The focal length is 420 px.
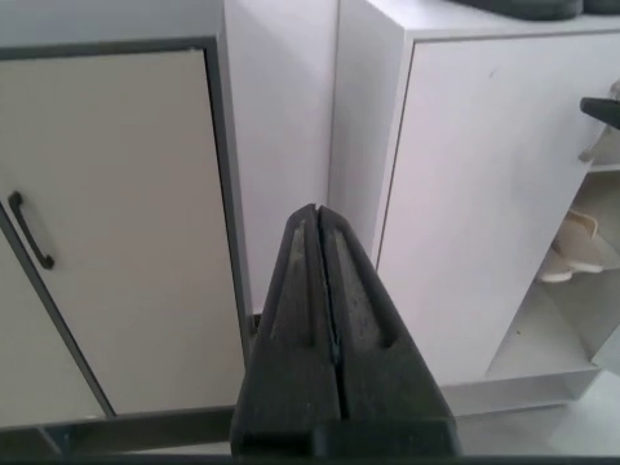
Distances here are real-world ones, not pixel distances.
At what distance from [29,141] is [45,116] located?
30 millimetres

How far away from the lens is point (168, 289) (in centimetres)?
49.1

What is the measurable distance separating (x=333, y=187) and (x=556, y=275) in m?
0.35

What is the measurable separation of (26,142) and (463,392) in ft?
2.68

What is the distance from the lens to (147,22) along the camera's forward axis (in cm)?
37.0

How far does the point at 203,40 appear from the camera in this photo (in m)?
0.33

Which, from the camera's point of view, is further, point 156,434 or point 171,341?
point 156,434

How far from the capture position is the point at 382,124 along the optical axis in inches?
16.67

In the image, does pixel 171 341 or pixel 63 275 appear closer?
pixel 63 275

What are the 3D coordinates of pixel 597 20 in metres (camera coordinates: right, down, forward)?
(0.247, -0.183, 0.379)

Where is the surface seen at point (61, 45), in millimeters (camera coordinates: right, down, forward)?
(-194, -146, 317)

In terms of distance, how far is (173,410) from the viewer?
25.75 inches

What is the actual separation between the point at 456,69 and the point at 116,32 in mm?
291

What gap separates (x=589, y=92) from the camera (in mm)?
415

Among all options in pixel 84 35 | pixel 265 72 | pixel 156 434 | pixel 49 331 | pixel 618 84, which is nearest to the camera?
pixel 84 35

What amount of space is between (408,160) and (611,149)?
344 mm

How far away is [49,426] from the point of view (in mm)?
635

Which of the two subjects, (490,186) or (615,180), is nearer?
(490,186)

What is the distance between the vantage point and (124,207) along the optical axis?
16.23 inches

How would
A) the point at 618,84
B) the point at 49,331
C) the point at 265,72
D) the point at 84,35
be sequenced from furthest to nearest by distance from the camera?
the point at 265,72 → the point at 49,331 → the point at 618,84 → the point at 84,35

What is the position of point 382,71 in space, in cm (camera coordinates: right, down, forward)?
(7.0, -15.4, 41.1)

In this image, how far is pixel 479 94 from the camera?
1.302 feet

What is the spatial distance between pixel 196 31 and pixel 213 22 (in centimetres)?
3.3
